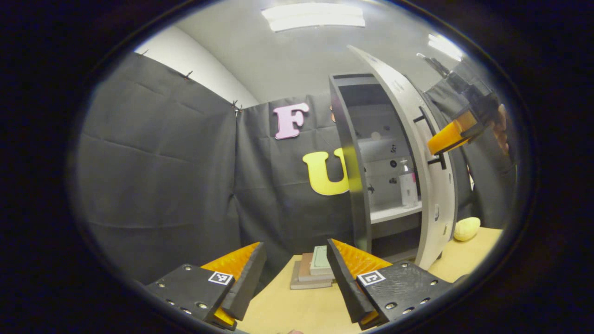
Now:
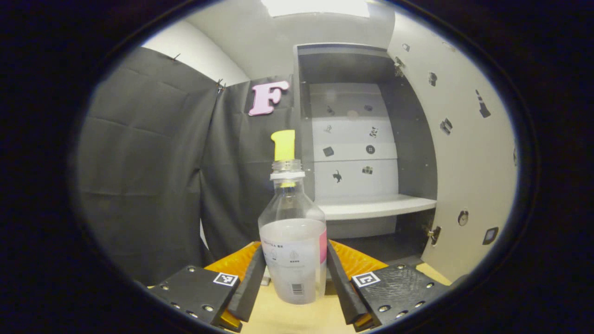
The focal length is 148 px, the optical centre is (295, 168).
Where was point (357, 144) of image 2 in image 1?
[383, 161]
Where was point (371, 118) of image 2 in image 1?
[390, 136]
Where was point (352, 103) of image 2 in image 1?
[374, 125]
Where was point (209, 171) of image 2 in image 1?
[243, 195]
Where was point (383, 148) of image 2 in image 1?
[402, 161]
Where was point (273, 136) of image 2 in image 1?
[304, 158]
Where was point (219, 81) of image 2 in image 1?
[234, 103]
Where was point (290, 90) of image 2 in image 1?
[311, 112]
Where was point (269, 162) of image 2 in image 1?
[305, 182]
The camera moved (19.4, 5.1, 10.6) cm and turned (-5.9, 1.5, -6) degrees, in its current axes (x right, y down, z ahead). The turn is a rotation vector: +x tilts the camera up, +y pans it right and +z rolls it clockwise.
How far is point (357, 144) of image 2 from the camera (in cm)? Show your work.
Match in image 1: (383, 161)
Lens distortion: too large to triangulate
Estimated depth ≈ 59.9 cm
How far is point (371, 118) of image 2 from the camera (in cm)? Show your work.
Match in image 1: (390, 136)
Lens distortion: too large to triangulate
Estimated depth ≈ 59.3 cm
